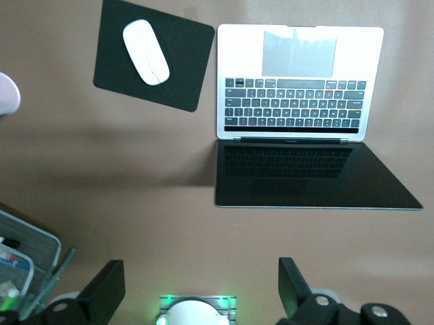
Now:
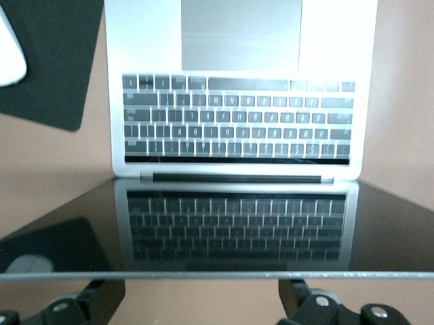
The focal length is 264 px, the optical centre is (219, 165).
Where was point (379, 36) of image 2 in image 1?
[383, 52]
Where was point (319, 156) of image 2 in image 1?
[340, 126]
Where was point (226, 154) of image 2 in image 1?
[284, 125]
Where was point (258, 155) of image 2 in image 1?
[303, 125]
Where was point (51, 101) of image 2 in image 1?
[181, 93]
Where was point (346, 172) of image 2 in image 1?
[355, 136]
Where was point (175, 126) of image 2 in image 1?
[256, 108]
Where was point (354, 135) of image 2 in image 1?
[362, 114]
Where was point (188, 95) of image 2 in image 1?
[264, 90]
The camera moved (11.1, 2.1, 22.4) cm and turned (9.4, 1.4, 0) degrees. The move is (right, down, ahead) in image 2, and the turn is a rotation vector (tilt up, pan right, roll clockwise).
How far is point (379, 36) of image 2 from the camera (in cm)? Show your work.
Match in image 1: (383, 52)
Lens distortion: small
Without the rotation = (383, 52) rotated by (-9.4, -1.4, 0) degrees = (366, 101)
Parallax in y = 101 - 36 = 65 px
Pixels from centre = 101 - 165 = -64 px
Depth = (focal length × move down - pixels from centre × move ahead) / parallax = (264 × 2.1 - (-64) × 22.4) / 65 = (554.4 - (-1433.6)) / 65 = 1988 / 65 = 30.6 cm
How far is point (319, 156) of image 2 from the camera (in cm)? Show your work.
Match in image 1: (340, 126)
Lens distortion: small
Without the rotation = (340, 126) rotated by (-9.4, -1.4, 0) degrees = (331, 170)
Parallax in y = 170 - 156 = 14 px
Pixels from centre = 170 - 165 = 5 px
Depth = (focal length × move down - pixels from centre × move ahead) / parallax = (264 × 2.1 - 5 × 22.4) / 14 = (554.4 - 112) / 14 = 442.4 / 14 = 31.6 cm
